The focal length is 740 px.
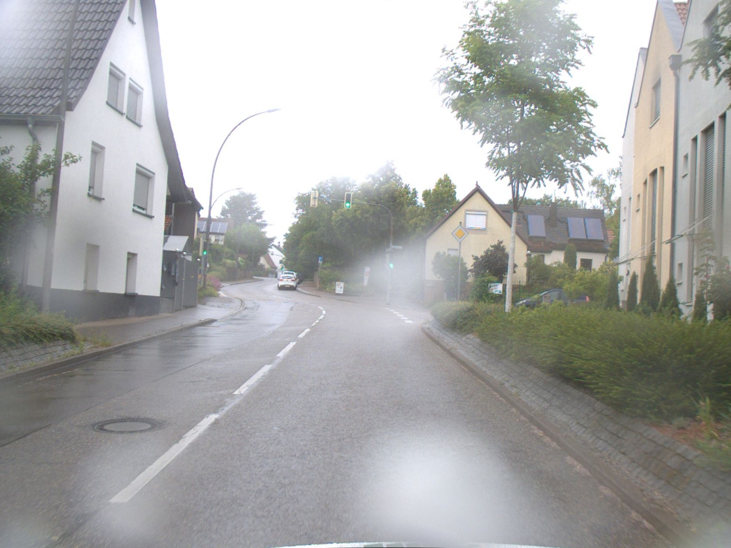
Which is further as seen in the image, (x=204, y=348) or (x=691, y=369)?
(x=204, y=348)

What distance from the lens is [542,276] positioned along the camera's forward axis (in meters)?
43.7

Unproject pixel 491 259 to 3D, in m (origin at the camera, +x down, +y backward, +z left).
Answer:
(-0.86, -45.46, -7.84)

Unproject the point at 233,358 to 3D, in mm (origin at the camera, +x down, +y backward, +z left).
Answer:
(1431, -13199, 2353)

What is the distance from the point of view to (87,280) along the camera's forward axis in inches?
727

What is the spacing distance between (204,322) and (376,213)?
44735mm

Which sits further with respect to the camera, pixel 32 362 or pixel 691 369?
pixel 32 362

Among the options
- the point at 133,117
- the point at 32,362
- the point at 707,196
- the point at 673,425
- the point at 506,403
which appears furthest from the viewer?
the point at 133,117

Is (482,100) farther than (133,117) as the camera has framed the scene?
No

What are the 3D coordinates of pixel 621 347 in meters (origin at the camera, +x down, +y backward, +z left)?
(0.65, -6.78, -2.37)

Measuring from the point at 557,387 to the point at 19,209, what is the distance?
11.3 m

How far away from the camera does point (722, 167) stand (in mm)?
16631

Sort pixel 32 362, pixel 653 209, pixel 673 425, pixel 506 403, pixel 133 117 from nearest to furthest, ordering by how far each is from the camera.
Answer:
1. pixel 673 425
2. pixel 506 403
3. pixel 32 362
4. pixel 133 117
5. pixel 653 209

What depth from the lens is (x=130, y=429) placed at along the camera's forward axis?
23.8ft

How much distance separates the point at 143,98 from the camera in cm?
2084

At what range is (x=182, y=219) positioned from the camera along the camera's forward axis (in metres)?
34.7

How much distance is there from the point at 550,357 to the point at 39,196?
12.1 metres

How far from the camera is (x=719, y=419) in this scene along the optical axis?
17.8ft

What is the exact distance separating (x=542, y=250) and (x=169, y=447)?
48.1m

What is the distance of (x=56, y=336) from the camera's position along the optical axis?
41.2 ft

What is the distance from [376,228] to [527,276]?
2045 cm

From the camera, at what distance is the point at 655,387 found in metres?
6.37

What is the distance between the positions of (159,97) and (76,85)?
5198mm
